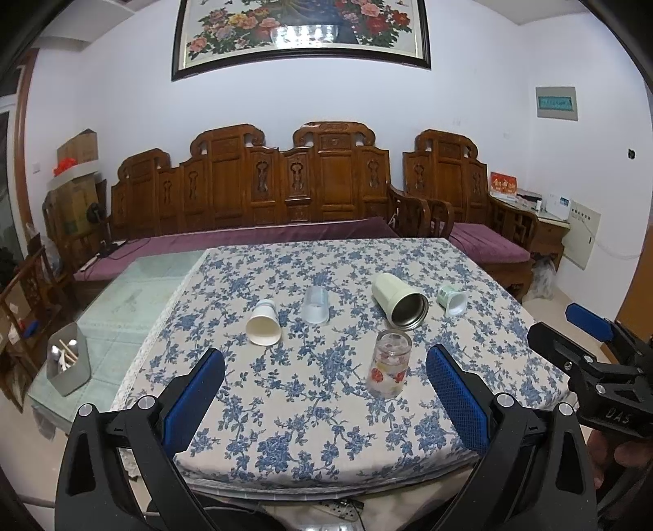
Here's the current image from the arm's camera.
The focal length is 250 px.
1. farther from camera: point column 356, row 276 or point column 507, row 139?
point column 507, row 139
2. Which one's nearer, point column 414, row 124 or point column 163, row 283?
point column 163, row 283
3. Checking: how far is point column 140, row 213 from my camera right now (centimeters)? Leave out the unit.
144
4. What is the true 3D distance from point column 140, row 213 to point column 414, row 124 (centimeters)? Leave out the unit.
206
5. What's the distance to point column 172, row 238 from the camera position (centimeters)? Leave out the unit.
140
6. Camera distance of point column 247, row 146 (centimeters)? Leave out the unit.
140
